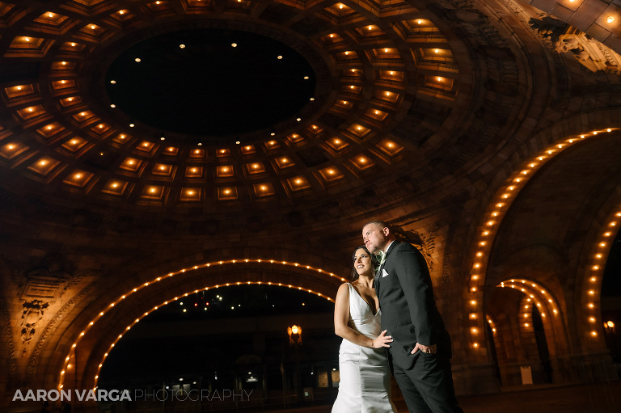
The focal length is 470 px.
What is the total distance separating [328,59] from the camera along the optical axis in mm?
15727

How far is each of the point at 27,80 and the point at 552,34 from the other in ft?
48.9

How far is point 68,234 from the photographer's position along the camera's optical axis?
21.4m

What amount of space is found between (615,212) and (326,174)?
491 inches

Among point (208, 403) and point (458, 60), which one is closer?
point (458, 60)

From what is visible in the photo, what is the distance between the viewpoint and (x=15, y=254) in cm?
2022

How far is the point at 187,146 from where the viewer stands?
65.6 ft

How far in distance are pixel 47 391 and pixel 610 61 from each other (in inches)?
913

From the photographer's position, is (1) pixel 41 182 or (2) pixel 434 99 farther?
(1) pixel 41 182

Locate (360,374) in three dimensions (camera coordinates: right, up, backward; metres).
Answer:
(0.54, -1.82, -5.09)

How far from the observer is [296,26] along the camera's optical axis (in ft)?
46.7

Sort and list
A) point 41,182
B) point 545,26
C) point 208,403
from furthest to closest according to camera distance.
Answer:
point 208,403 → point 41,182 → point 545,26

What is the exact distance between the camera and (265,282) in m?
24.6

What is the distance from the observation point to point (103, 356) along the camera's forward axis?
909 inches

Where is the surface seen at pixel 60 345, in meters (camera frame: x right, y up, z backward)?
(-11.14, -6.19, -20.91)

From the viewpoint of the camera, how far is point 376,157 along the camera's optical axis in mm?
20766

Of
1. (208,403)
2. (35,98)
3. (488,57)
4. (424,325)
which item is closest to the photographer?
(424,325)

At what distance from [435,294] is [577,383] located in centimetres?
731

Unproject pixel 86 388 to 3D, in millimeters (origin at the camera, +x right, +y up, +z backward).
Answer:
(-10638, -8625, -22266)

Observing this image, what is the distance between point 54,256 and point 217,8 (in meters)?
14.0

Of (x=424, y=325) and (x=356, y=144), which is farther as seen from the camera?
(x=356, y=144)

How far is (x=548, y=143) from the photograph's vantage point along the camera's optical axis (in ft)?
49.1

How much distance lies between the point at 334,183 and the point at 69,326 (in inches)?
542
